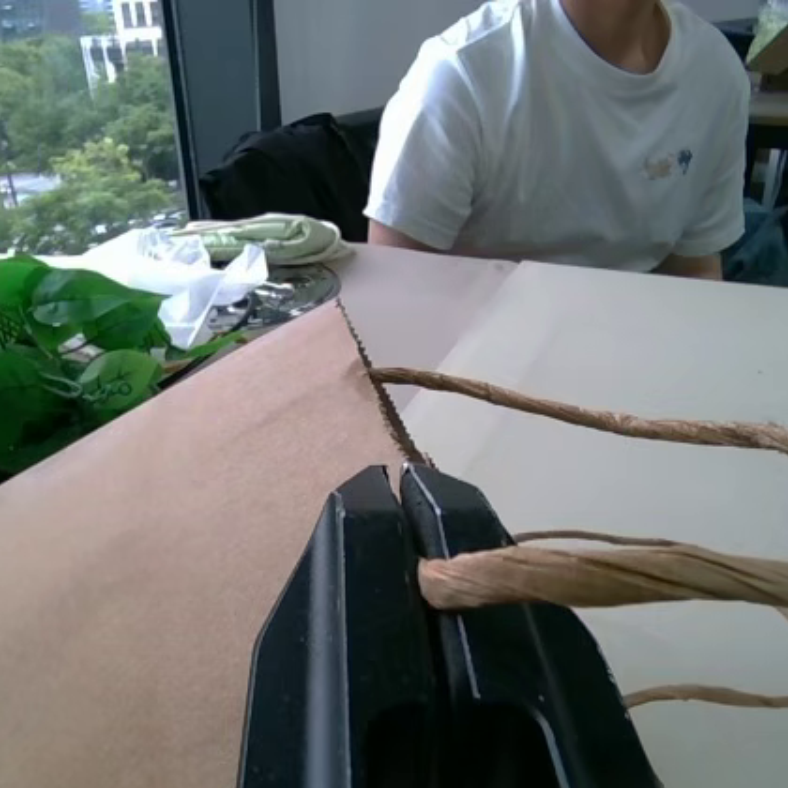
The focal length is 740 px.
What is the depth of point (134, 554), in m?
0.14
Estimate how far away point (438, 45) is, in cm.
82.4
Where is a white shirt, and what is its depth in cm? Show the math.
Pixel: (563, 132)
Endpoints: (385, 111), (746, 145)
Apparent size = √((746 - 385)² + (145 - 111)²) = 363 px
Physical size ≈ 44.9 cm
Depth = focal length × physical size / apparent size = 740 × 44.9 / 363 = 91.5 cm
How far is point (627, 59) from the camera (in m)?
0.83
